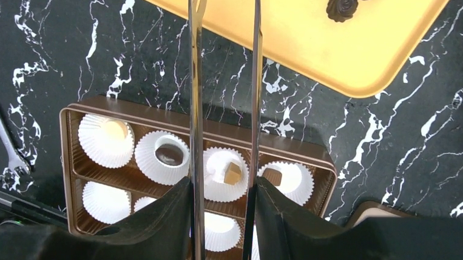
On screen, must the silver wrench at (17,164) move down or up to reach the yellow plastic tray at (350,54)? up
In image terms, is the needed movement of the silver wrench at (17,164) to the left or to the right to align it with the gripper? right
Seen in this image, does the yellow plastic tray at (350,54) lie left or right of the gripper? right
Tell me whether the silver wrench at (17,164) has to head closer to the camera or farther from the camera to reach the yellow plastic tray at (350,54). closer
